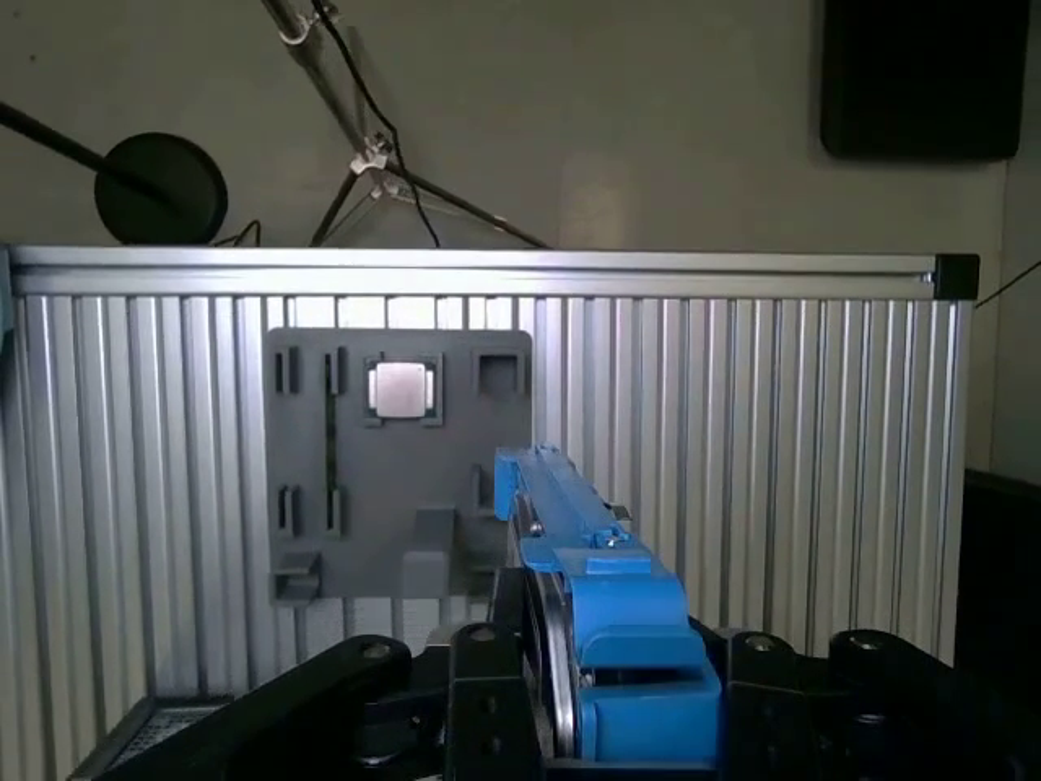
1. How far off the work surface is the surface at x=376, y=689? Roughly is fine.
around 42 cm
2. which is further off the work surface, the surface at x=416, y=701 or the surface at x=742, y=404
the surface at x=416, y=701
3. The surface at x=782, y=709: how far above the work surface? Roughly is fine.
around 44 cm
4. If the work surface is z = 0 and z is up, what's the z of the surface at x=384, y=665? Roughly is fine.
around 42 cm
